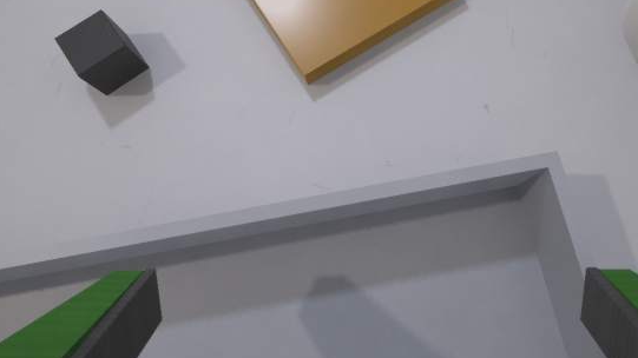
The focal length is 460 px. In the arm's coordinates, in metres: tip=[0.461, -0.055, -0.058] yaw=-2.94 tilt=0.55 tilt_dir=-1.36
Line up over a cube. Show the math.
Cube: at (102, 53)
Where the gripper would land: (368, 287)
Error right in the picture ≈ -0.086 m
Error up in the picture ≈ 0.072 m
Picture right, in the arm's axes = (cos(yaw), sin(yaw)) = (cos(-2.94), sin(-2.94)) = (-0.980, -0.200)
Picture up, in the arm's axes = (-sin(yaw), cos(yaw)) = (0.200, -0.980)
Move = error right · picture right + error up · picture up = -0.086 · (-0.980, -0.200) + 0.072 · (0.200, -0.980) = (0.099, -0.053) m
New position = tip + move = (0.461, -0.055) + (0.099, -0.053) = (0.560, -0.108) m
Length of the move = √(0.099² + (-0.053)²) = 0.112 m
Lined up already (within 0.02 m)? 0.112 ≥ 0.02, so no
